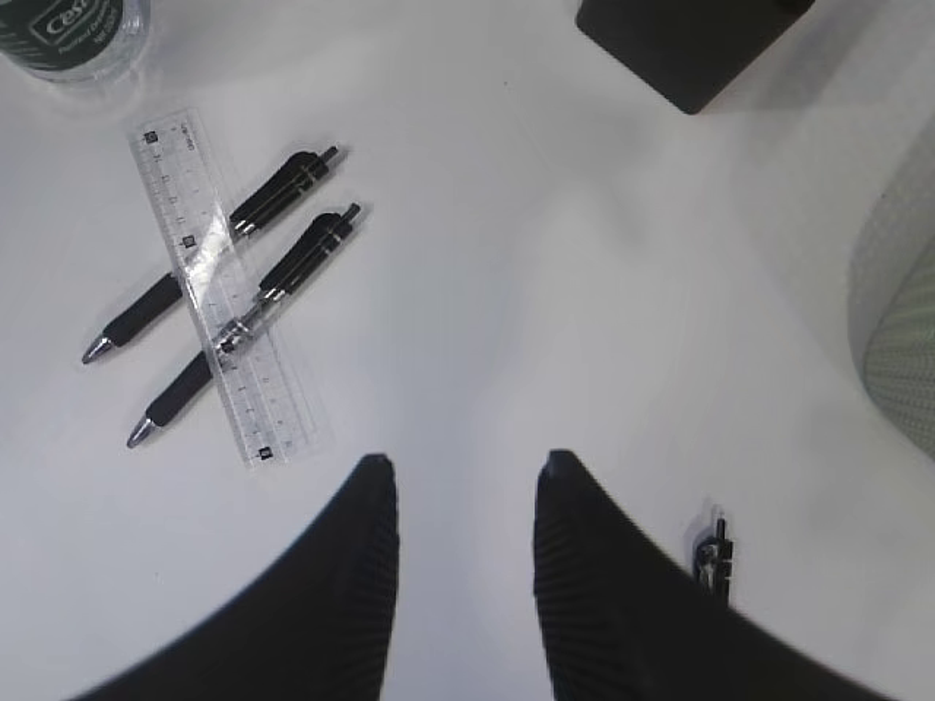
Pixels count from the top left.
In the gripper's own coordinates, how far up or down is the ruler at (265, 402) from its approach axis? The up/down offset of the ruler at (265, 402) from the tool axis, in the gripper's own frame, is 9.6 cm down.
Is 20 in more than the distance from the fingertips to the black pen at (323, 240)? yes
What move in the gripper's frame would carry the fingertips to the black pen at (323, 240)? Shift 6.0 cm to the left, 2.8 cm down and 21.6 cm forward.
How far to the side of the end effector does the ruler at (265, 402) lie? Roughly 8.8 cm to the left.
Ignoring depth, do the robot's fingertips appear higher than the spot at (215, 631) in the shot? Yes.
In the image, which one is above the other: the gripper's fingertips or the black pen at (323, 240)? In the image, the black pen at (323, 240) is above the gripper's fingertips.
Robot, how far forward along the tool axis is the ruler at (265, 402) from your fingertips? Close to 18.8 cm.
